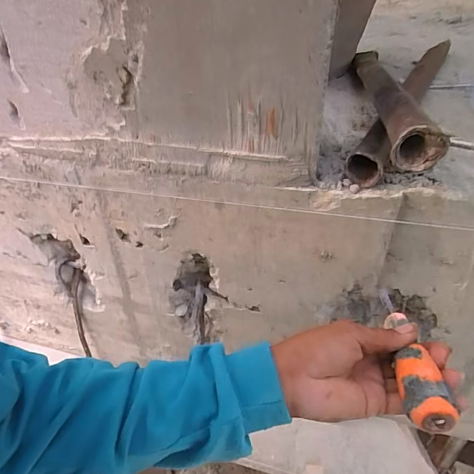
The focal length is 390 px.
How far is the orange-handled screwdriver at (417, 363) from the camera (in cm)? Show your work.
Edge pixels: (380, 290), (454, 426)
True span parallel to the image plane ≈ 13.5 cm
Span in the image = √((454 - 380)² + (426 - 290)²) = 155 px
Distance = focal length × true span / span in the image = 390 × 13.5 / 155 = 34.0 cm
